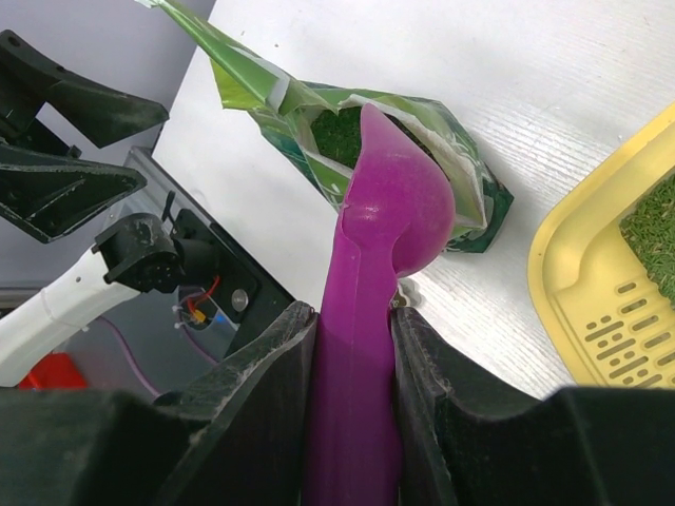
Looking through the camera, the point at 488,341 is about 17 inches away.
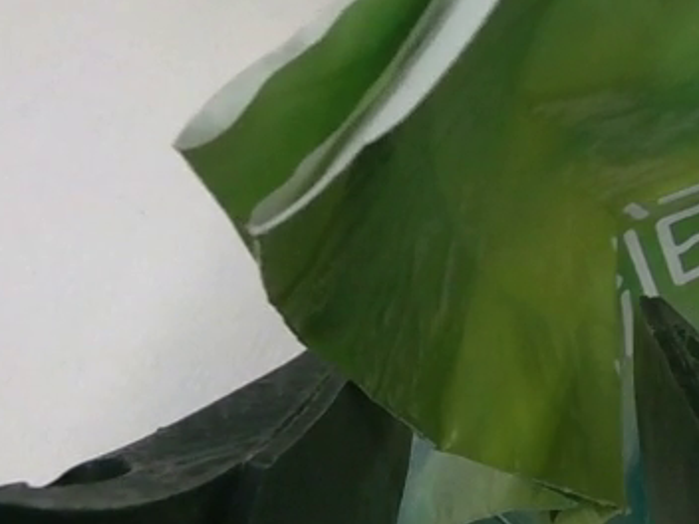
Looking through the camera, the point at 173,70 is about 17 inches away.
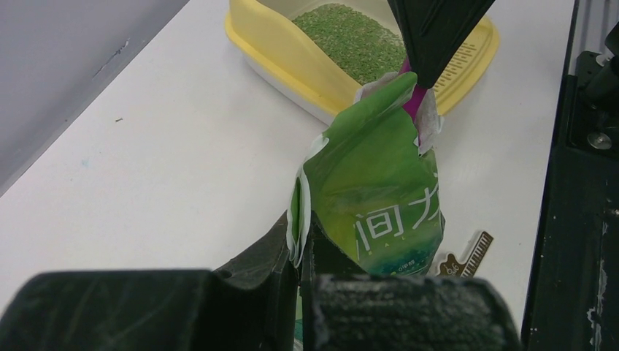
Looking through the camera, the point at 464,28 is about 7 inches away.
